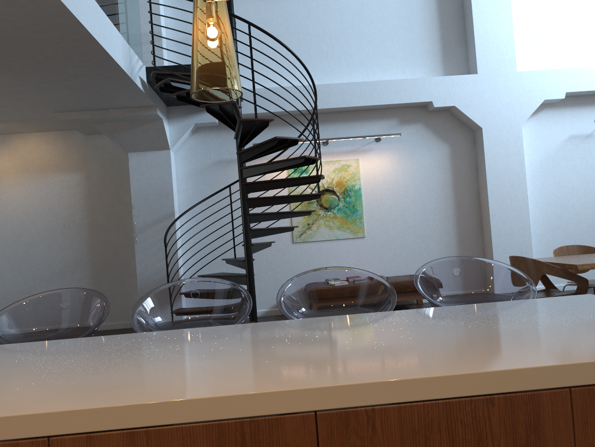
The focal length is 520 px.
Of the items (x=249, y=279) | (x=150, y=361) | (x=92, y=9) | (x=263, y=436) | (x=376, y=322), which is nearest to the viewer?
(x=263, y=436)

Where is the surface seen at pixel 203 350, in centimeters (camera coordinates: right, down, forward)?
(-29, 38, 157)

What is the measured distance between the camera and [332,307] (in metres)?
2.46

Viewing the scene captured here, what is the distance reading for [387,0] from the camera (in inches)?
312

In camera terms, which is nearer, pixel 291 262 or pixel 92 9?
pixel 92 9

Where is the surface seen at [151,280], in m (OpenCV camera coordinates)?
(-2.08, 0.82, 7.37)

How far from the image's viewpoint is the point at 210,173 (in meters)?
7.75

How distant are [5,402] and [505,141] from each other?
25.2 feet

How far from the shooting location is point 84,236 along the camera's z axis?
7.64 meters

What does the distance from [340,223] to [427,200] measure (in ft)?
4.55

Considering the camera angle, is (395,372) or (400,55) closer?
(395,372)

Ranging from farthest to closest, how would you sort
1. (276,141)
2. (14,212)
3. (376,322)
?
(14,212)
(276,141)
(376,322)

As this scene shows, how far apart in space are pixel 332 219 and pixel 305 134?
1.36 metres

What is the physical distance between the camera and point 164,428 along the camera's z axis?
3.56 ft

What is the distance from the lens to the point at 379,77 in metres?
7.90

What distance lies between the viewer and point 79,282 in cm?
762

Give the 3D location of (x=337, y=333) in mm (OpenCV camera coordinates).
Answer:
(130, 353, 1662)

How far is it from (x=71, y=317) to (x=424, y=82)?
6.48 metres

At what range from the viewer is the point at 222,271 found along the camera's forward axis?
304 inches

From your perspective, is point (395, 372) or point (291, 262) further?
point (291, 262)

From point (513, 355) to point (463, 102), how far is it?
7.04 m

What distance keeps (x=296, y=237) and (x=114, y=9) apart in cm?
393

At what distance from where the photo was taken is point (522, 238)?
764cm
